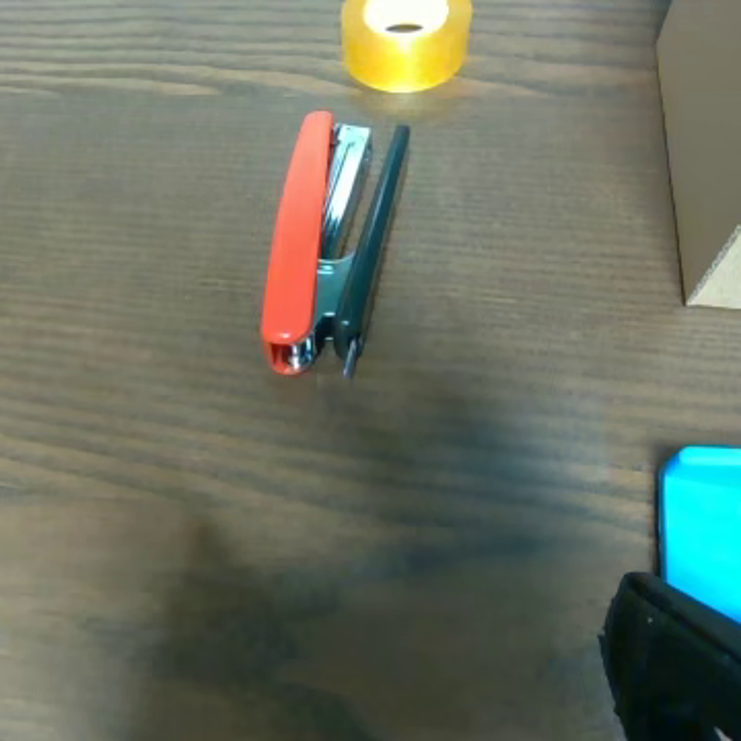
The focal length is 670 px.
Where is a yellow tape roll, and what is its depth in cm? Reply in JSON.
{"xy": [404, 33], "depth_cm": 25.4}
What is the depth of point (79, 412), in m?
0.21
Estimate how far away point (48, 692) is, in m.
0.17
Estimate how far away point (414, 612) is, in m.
0.17
